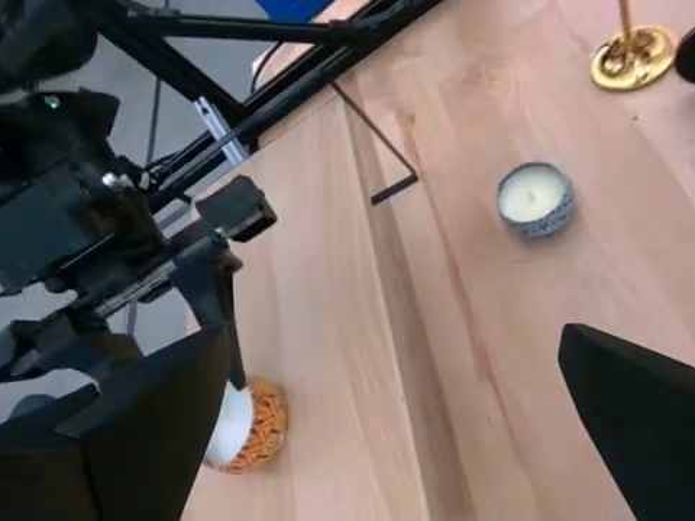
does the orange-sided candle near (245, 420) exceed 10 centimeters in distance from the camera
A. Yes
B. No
A.
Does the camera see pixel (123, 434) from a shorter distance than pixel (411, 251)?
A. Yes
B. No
A.
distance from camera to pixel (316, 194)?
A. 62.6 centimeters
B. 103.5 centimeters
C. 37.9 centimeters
C.
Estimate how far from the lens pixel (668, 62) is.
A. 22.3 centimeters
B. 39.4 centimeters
B.
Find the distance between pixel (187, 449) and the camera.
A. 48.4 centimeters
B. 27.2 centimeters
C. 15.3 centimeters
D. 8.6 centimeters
D.
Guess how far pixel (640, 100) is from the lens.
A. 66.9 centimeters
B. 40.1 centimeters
B.
